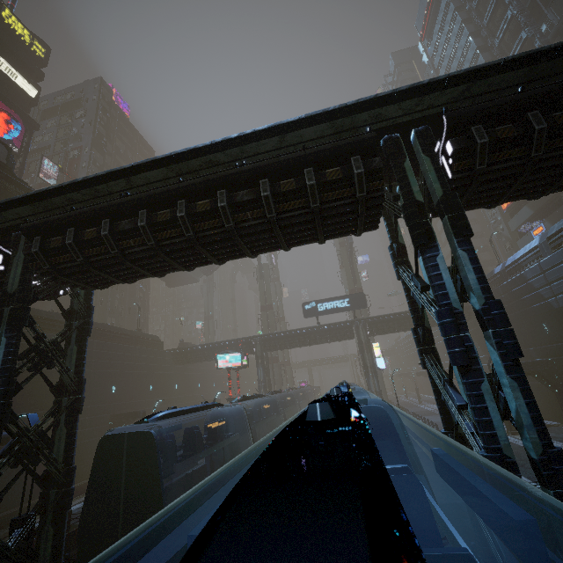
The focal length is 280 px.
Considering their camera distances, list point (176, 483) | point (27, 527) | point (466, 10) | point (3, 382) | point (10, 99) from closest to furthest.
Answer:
point (3, 382), point (27, 527), point (176, 483), point (10, 99), point (466, 10)

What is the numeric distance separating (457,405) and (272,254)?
182 feet

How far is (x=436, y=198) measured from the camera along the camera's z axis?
7.57 m

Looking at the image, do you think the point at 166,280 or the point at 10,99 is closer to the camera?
the point at 10,99

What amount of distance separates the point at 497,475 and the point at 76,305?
14.4 m

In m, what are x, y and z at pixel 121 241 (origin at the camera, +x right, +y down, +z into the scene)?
(-5.26, -1.32, 9.28)

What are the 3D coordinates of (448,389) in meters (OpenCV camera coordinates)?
(4.25, 2.75, 7.18)

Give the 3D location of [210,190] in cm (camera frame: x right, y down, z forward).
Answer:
(-219, -282, 872)

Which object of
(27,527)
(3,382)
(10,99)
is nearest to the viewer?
(3,382)

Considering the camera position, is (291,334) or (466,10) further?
(466,10)

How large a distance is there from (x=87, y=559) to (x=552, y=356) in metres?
30.5

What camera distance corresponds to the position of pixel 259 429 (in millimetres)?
22938

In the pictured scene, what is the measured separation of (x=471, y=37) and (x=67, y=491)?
2415 inches

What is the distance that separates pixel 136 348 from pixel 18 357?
2529cm

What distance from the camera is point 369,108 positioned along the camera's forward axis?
7.54 m

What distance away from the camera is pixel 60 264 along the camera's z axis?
32.2 feet

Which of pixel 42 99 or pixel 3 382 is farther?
pixel 42 99

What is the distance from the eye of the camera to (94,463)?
28.2 feet

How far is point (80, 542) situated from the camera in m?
7.98

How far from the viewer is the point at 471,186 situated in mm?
8008

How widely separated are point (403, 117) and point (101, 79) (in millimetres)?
65100

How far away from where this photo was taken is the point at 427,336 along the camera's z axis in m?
8.84

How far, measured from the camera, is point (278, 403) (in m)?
23.7
